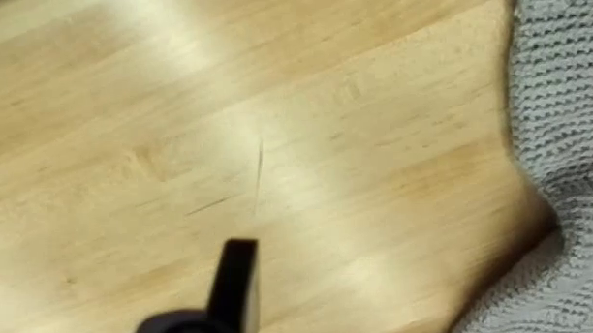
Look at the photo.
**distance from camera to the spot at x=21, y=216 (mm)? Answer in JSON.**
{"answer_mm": 406}

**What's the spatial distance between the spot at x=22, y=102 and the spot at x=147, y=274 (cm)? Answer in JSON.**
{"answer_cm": 12.8}

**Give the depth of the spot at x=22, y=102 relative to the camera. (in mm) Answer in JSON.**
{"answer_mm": 373}

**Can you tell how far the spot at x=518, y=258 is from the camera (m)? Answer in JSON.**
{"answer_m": 0.469}

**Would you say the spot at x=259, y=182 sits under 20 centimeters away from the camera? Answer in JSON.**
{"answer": false}

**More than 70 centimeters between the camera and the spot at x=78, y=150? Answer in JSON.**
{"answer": false}

